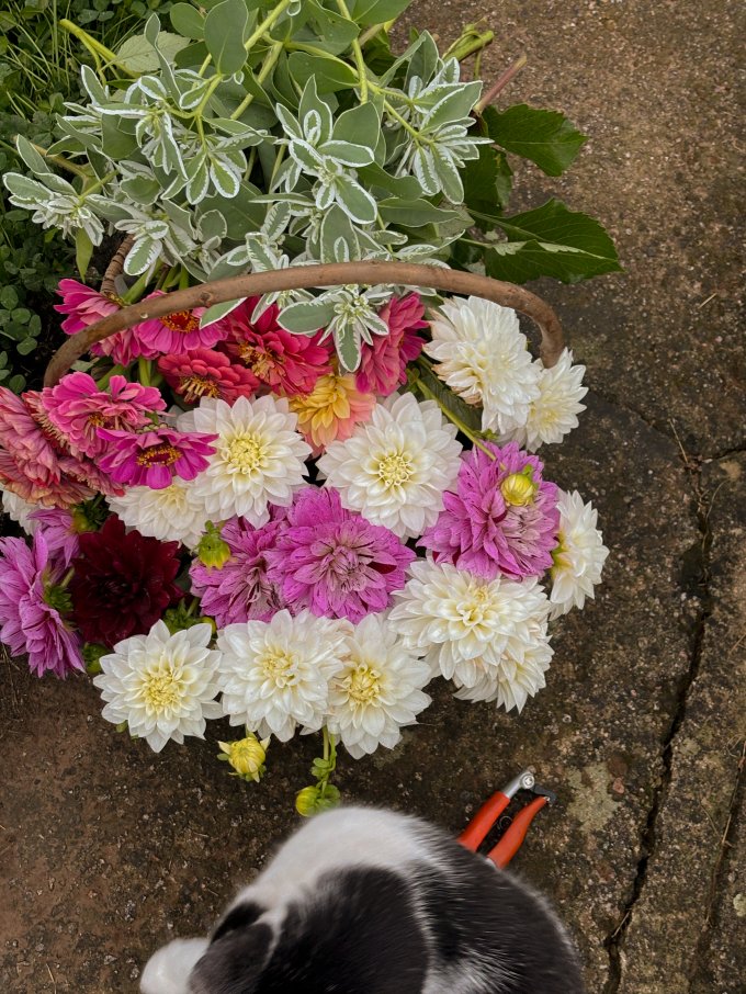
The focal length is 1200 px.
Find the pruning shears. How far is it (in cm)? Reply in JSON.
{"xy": [515, 824], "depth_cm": 125.0}
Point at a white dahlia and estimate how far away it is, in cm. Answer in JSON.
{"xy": [472, 624], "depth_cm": 99.2}
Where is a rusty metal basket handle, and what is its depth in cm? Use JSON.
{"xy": [307, 282], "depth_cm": 89.9}
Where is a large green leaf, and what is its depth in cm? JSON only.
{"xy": [551, 246], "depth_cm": 105.5}
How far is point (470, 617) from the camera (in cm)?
99.2
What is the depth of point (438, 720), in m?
1.30
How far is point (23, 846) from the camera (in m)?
1.26
